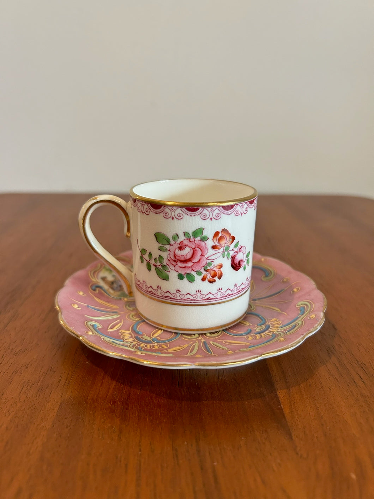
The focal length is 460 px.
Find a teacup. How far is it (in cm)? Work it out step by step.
Position in the image: (184, 250)
Opposite edges: (136, 186), (236, 321)
Span in pixels = √((236 − 136)² + (321 − 186)²) = 168 px
Actual span ≈ 7.5 cm
Distance = focal length × actual span / span in pixels = 460 × 7.5 / 168 = 20.5 cm
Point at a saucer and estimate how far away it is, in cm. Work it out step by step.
Position in the image: (219, 349)
Opposite edges: (60, 321), (323, 319)
Span in pixels = √((323 − 60)² + (321 − 319)²) = 263 px
Actual span ≈ 12.1 cm
Distance = focal length × actual span / span in pixels = 460 × 12.1 / 263 = 21.2 cm
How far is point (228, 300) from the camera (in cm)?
21.2
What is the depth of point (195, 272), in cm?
20.2
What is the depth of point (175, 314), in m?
0.21
